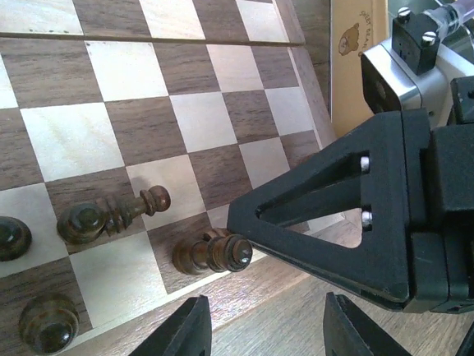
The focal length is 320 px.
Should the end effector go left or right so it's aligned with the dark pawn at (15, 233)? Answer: left
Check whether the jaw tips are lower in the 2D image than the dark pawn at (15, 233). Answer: yep
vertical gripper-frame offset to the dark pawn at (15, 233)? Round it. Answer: up by 2 cm
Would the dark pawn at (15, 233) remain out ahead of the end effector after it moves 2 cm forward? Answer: nope
